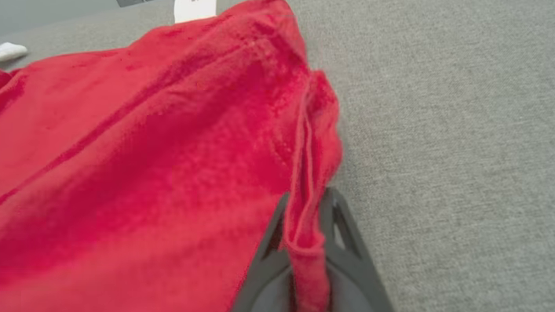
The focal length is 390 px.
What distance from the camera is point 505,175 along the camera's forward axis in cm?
14.1

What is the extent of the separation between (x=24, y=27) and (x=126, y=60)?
0.585 metres

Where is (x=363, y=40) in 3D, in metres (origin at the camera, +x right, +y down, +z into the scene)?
(0.048, -0.065, 0.218)

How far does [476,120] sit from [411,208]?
55mm

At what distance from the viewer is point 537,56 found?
0.602 ft

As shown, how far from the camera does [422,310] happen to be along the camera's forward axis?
0.376ft

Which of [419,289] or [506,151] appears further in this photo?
[506,151]

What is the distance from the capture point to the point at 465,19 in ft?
0.710

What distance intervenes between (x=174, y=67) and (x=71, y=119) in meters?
0.065

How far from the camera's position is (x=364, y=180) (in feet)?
0.490

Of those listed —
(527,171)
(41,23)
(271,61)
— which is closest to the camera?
(527,171)

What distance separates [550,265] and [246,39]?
15.0 cm

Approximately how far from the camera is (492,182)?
14.0 centimetres

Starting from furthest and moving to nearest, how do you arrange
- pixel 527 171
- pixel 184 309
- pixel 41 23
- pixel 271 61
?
pixel 41 23 > pixel 271 61 > pixel 527 171 > pixel 184 309

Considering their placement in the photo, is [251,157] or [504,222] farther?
[251,157]

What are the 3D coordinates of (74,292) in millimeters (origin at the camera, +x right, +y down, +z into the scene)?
(-67, 45, 128)

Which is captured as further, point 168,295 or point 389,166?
point 389,166

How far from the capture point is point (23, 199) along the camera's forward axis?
0.478 ft

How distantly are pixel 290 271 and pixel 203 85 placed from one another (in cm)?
11.1

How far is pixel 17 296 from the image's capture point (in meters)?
0.132

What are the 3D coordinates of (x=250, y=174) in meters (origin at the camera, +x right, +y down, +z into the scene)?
(-0.010, 0.007, 0.148)

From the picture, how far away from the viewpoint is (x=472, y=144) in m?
0.153
